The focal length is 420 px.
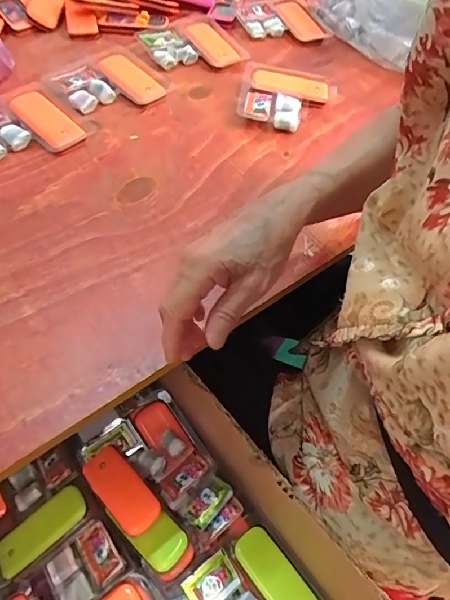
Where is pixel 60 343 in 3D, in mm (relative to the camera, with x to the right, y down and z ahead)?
(-139, 36, 356)

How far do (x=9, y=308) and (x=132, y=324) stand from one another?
0.360ft

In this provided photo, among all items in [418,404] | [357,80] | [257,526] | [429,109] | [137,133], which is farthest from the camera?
[357,80]

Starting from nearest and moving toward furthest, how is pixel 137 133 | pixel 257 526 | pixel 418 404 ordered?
1. pixel 418 404
2. pixel 257 526
3. pixel 137 133

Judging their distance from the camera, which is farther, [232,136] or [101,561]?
[232,136]

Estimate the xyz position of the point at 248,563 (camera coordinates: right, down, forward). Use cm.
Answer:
(2.4, 27.4, 43.9)

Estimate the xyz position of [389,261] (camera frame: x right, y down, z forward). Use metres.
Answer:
(0.114, -0.027, 0.292)

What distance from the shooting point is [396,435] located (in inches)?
10.01

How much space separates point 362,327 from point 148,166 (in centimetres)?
33.4

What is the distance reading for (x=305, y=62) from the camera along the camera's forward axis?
0.633 metres

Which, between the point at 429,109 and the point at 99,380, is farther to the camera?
the point at 99,380

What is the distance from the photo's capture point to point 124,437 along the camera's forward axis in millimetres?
517

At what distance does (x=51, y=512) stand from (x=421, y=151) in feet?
1.652

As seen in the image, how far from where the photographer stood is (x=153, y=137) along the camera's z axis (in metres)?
0.523

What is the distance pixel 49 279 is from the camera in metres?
0.393

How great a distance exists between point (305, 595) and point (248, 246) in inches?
14.92

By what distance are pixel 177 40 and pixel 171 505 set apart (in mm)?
635

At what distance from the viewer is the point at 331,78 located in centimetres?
61.9

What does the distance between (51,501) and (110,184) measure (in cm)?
36.3

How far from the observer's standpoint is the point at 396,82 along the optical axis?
61.7 centimetres

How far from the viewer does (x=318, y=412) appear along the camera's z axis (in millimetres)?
436

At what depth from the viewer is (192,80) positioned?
59.2 cm
